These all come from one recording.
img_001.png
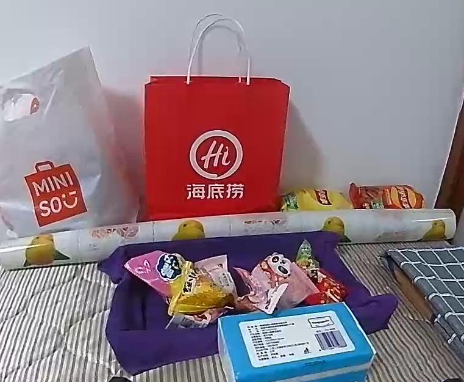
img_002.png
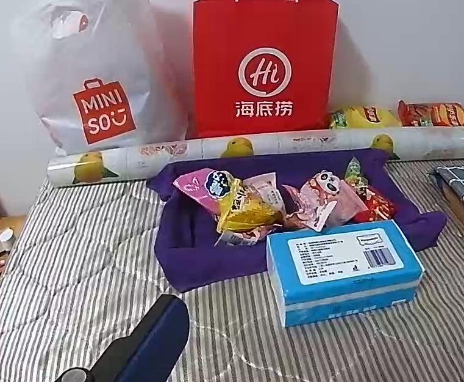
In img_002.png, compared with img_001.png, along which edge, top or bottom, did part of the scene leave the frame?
top

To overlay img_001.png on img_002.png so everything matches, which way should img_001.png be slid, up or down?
up

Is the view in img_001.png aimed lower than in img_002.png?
no

